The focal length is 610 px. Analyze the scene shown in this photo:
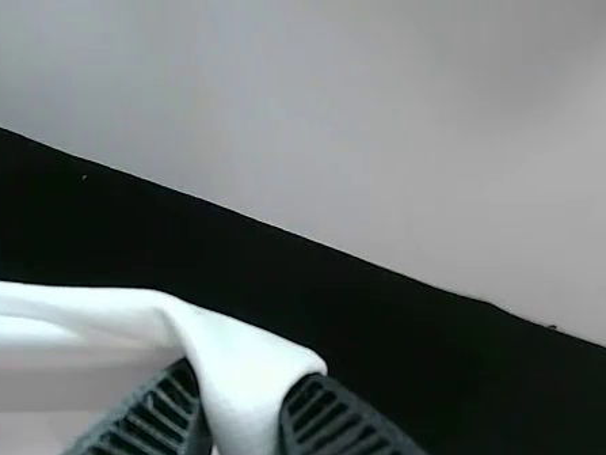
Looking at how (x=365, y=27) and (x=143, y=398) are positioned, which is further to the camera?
(x=365, y=27)

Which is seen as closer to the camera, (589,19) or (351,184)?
(589,19)

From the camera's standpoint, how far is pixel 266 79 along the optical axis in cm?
31.4

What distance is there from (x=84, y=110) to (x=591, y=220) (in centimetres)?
28.5

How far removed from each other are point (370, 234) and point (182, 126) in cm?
12.6

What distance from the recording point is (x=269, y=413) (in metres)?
0.111

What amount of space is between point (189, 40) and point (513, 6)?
0.489ft

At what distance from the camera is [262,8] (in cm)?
28.7

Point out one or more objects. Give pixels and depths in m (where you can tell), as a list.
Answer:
- pale wall (324,86): 0.310 m
- white shirt (27,344)

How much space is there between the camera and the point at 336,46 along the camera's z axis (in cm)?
29.4

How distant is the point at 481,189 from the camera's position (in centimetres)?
33.7

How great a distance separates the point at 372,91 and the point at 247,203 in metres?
0.105

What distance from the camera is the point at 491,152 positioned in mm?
321

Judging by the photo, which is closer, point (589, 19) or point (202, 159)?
point (589, 19)

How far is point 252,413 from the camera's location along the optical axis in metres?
0.110

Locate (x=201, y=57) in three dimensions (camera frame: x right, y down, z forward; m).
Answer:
(-0.051, -0.085, 0.312)

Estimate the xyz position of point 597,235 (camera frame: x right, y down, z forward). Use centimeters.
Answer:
(16.0, 0.5, 34.5)

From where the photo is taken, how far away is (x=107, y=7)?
302mm
